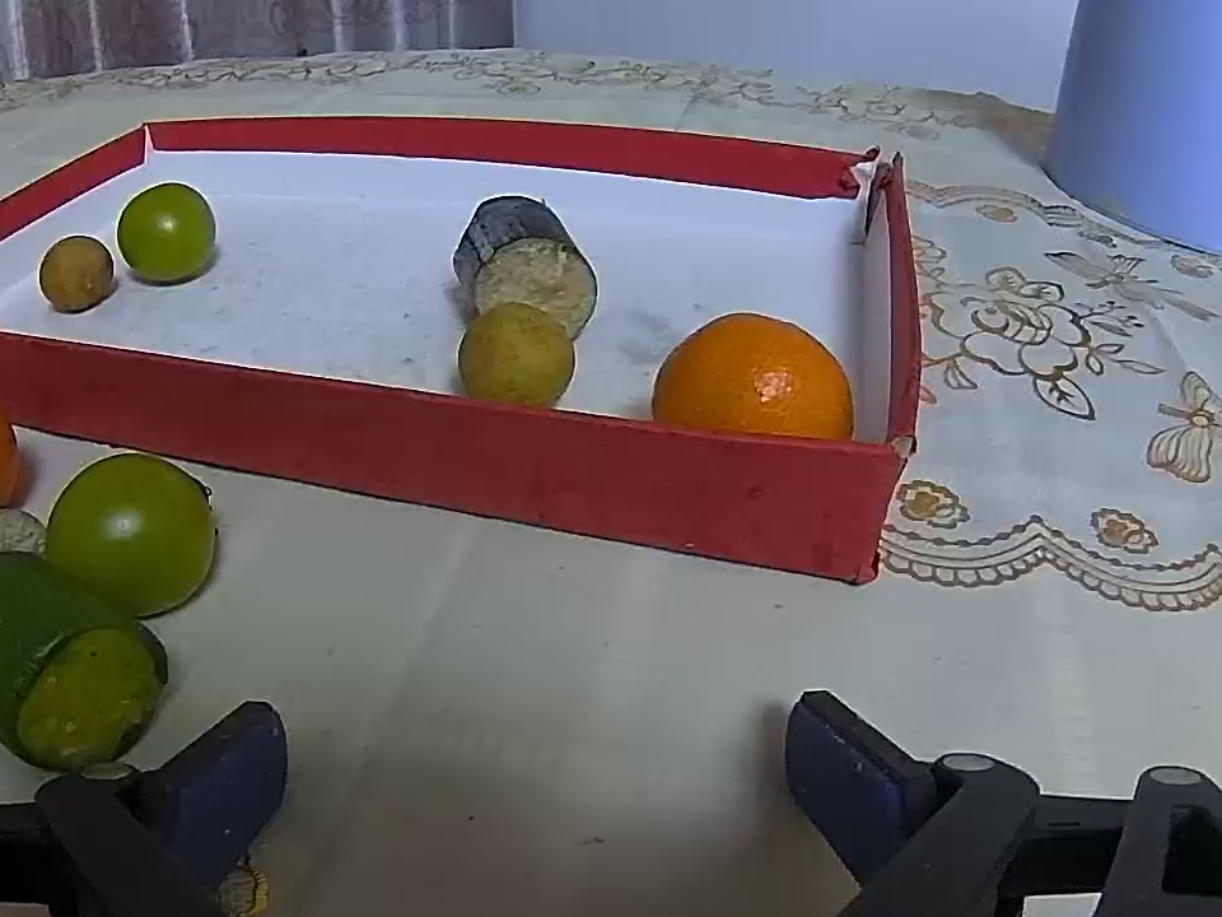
Q: If the picture were reflected across its vertical centre line, is the green round fruit at [133, 525] then to the left or right of the lavender electric kettle?
A: Right
Q: Which way should I push the yellow-green fruit at [514, 347] to get it farther from the lavender electric kettle: left or right, from the camera's view?
A: Left
Q: In a mirrored, selfie-style preview of this shot, which way from the orange at [747, 371] is the green round fruit at [133, 525]: left or right?
A: Right
Q: If the two objects were actually the same size, which would look smaller in the image, the yellow-green fruit at [514, 347] or the lavender electric kettle?
A: The lavender electric kettle
